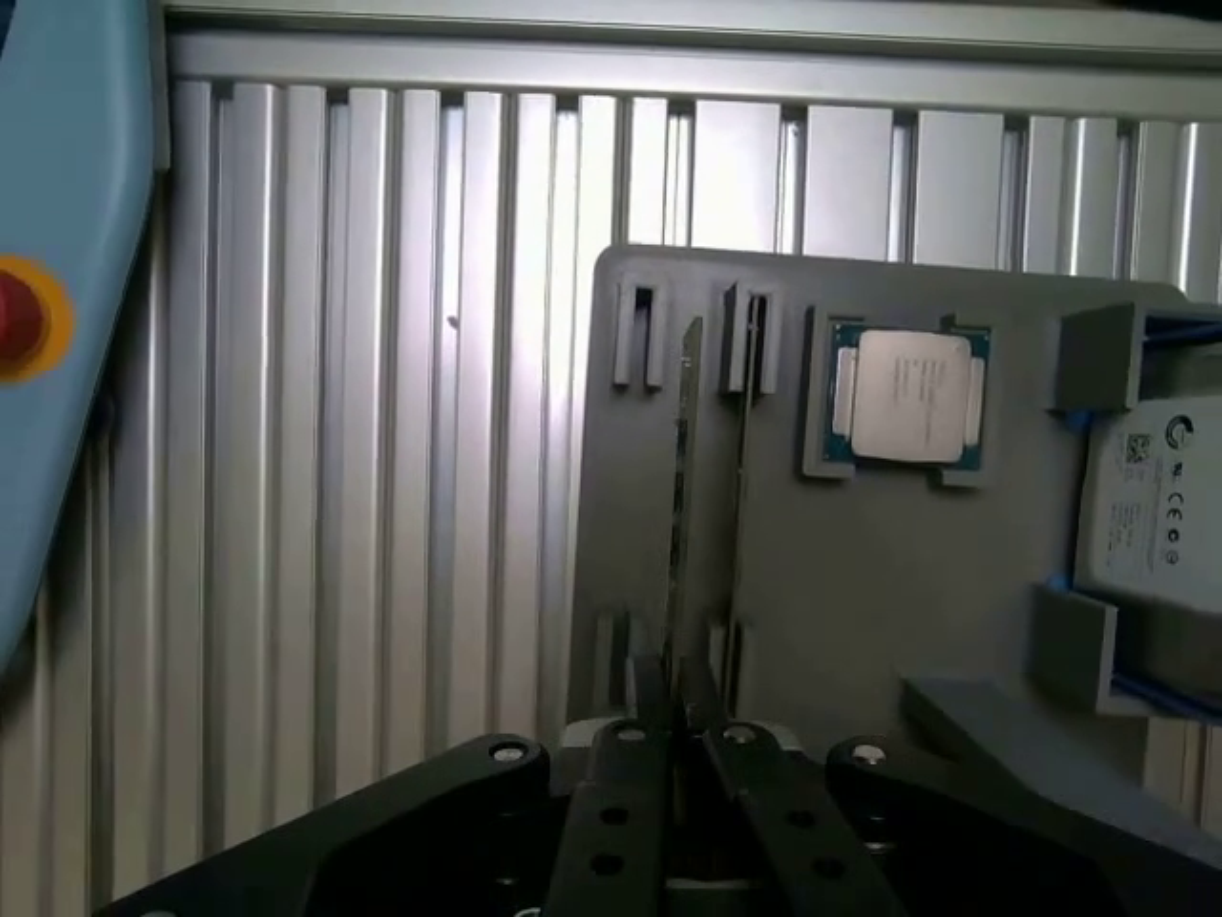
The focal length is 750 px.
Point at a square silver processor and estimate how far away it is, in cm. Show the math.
Position in the image: (909, 386)
Edge pixels: (836, 391), (982, 402)
Apparent span = sqrt((982 - 836)**2 + (402 - 391)**2) = 146 px
True span ~ 4.9 cm
Depth = focal length * true span / apparent span = 750 * 4.9 / 146 = 25.2 cm
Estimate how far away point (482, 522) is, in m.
0.27
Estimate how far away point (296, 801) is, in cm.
27.0
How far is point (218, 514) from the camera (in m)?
0.27
